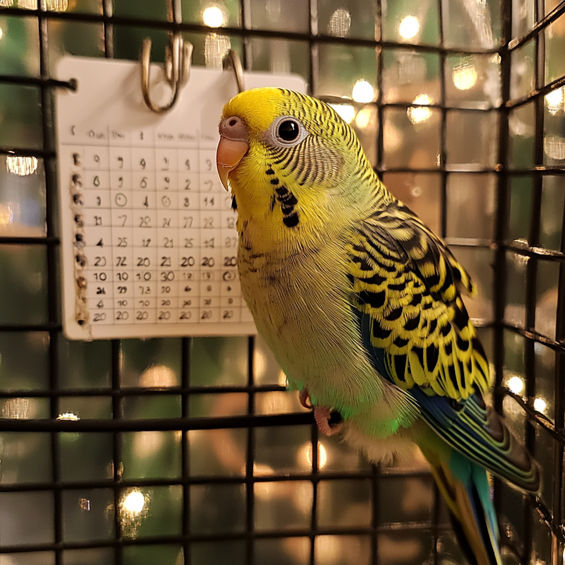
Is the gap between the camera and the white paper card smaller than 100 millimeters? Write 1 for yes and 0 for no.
0
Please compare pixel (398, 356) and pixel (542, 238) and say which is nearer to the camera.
pixel (398, 356)
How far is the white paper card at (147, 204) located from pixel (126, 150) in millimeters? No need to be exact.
about 14 millimeters
